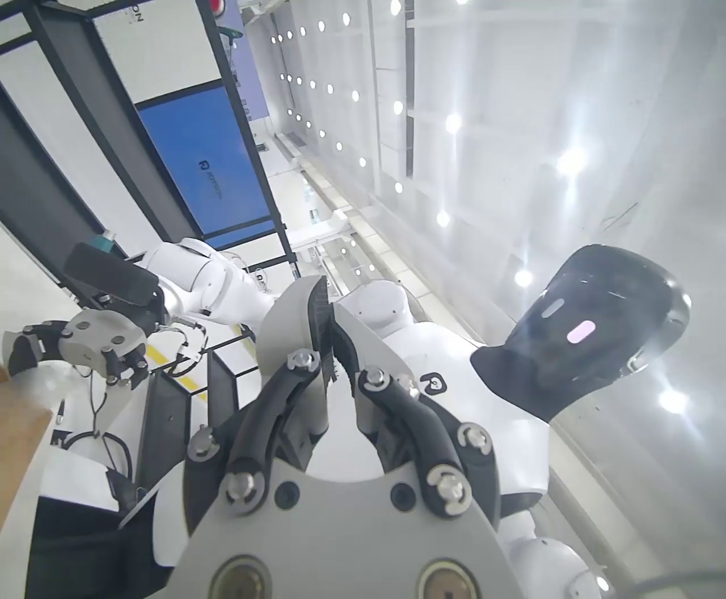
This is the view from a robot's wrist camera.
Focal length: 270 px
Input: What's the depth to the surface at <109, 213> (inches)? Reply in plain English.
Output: The surface at <109, 213> has a depth from the camera of 74.4 inches.
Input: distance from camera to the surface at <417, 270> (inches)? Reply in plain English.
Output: The distance between the lens and the surface at <417, 270> is 211.0 inches.
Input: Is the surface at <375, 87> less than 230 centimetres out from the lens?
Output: No.
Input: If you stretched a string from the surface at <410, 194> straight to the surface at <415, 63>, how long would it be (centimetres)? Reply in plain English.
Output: A string stretched from the surface at <410, 194> to the surface at <415, 63> would measure 187.6 centimetres.
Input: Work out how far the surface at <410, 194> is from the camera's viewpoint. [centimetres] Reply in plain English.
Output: The z-distance from the camera to the surface at <410, 194> is 487.7 centimetres.
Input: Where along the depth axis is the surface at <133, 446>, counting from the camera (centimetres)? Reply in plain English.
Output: The camera is separated from the surface at <133, 446> by 129.7 centimetres.
